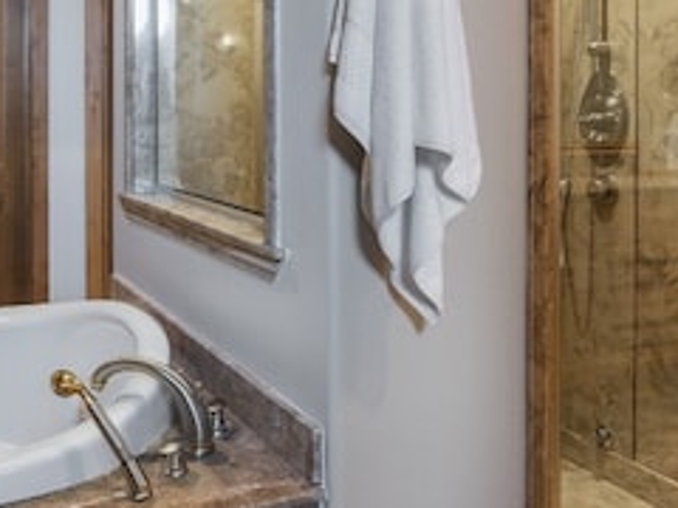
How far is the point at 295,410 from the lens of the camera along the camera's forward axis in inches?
53.2

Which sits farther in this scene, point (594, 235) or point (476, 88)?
point (594, 235)

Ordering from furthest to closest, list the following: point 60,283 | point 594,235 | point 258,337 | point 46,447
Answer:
point 60,283 → point 594,235 → point 258,337 → point 46,447

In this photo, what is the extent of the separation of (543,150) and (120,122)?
1231 mm

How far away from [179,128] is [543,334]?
108cm

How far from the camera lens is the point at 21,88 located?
304 cm

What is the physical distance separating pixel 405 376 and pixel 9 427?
1.12m

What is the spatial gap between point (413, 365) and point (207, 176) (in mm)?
831

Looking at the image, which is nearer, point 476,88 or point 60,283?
point 476,88

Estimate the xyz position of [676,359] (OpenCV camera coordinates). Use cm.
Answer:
(78, 23, 204)

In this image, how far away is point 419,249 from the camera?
3.95 feet

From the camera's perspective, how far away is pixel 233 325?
62.4 inches

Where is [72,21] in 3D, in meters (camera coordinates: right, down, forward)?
(-1.13, -0.98, 3.03)

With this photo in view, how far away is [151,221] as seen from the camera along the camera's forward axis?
1.95 meters

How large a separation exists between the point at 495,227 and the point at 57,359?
1.17 metres

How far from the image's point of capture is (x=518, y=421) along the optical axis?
147cm

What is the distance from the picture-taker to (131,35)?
2.03 metres

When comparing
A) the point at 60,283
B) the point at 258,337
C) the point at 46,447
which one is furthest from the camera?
the point at 60,283

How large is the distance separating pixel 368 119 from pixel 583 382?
3.86ft

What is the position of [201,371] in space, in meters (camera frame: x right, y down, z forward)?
(-0.30, 0.24, 1.68)

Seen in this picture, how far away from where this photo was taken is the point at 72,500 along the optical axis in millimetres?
1206

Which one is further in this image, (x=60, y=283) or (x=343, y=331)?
(x=60, y=283)

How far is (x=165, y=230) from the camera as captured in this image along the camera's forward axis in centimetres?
187
